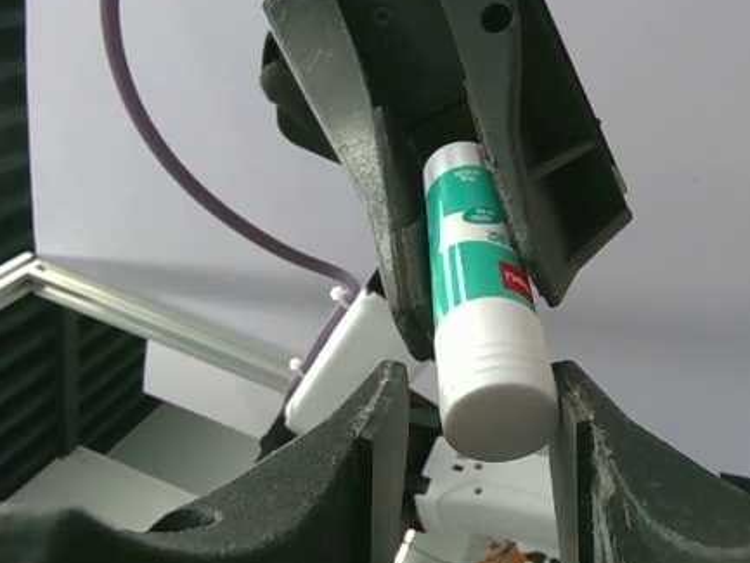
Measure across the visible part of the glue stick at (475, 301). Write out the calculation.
Actual size ≈ 1.8 cm
Edge pixels: (433, 306), (531, 296)
Size in the image = √((531 - 433)² + (306 - 296)²) = 99 px
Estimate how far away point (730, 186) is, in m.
0.673
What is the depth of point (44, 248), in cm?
92.8
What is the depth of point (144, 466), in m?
3.656
